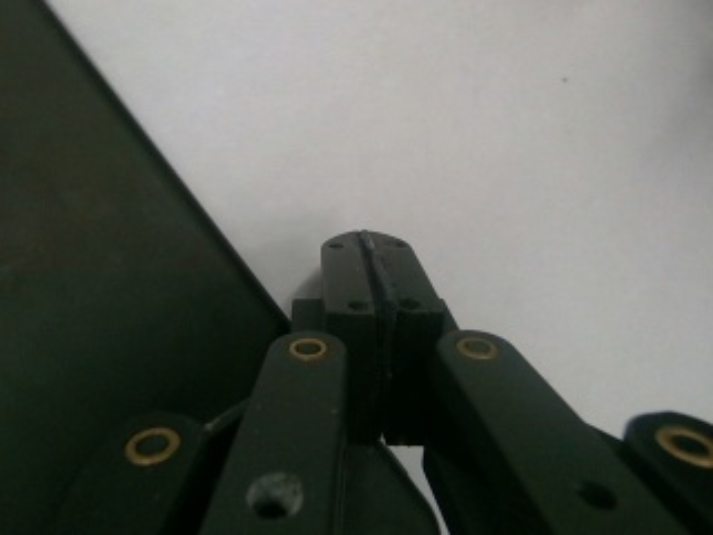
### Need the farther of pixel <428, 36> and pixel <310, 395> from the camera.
pixel <428, 36>

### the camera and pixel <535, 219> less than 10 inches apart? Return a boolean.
true

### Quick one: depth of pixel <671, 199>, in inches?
about 6.9 inches

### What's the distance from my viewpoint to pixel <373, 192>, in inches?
about 4.8 inches

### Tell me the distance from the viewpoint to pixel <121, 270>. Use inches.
about 3.2 inches

